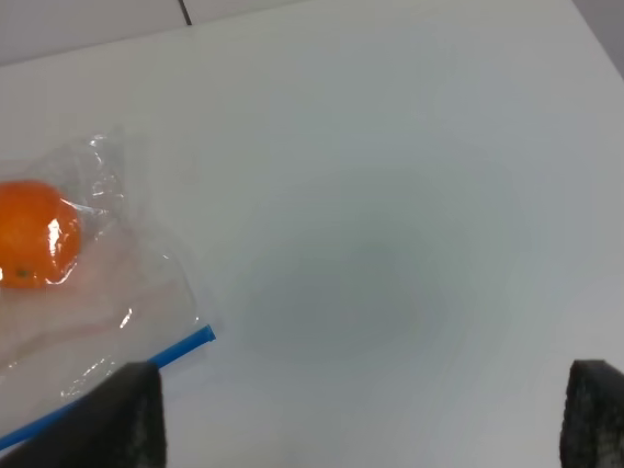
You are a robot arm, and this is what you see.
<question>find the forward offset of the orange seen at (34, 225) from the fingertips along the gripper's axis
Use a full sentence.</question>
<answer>Along the gripper's pointing direction, the orange seen at (34, 225) lies ahead of the fingertips by 13.3in.</answer>
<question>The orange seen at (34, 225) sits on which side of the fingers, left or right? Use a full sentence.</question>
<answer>Relative to the gripper, the orange seen at (34, 225) is on the left.</answer>
